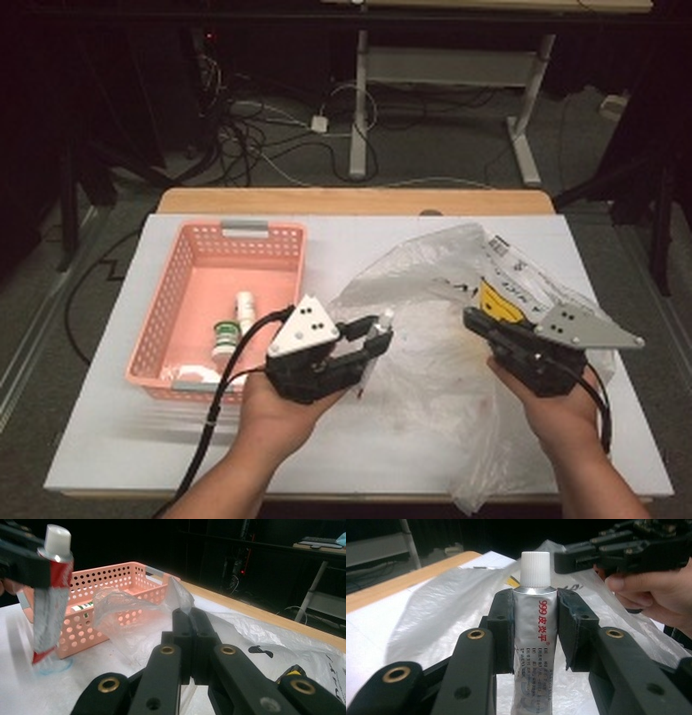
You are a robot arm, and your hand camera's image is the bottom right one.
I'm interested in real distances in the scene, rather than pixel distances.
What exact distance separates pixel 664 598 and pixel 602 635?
0.178 m

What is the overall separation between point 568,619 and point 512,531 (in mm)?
1242

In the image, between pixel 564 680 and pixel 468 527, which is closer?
pixel 564 680

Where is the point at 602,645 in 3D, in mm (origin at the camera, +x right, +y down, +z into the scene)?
(31, 10, 70)

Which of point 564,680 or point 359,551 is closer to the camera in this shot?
point 564,680

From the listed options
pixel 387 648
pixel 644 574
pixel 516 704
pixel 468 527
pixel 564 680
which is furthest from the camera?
pixel 468 527

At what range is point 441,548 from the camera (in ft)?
6.999

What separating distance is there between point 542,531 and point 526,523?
119mm

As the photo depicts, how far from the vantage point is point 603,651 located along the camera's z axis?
69 millimetres

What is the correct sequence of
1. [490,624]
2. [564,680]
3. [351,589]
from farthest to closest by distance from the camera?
[351,589] → [564,680] → [490,624]

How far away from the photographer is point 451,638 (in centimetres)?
31.9

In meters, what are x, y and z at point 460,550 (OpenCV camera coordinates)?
(-0.663, -0.750, 2.207)

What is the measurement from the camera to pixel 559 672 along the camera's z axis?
282 millimetres

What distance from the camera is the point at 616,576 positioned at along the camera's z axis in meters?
0.202

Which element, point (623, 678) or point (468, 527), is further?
point (468, 527)

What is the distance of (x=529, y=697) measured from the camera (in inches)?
4.01

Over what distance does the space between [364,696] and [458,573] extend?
45.5 centimetres

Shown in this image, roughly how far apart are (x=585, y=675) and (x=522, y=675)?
0.208 metres

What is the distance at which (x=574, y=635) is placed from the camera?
0.080 m

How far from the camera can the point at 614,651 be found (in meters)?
0.065

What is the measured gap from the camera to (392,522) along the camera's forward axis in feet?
4.793

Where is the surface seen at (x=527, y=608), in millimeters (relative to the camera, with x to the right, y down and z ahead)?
(4, -4, 93)

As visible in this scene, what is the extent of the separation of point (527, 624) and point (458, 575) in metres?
0.409
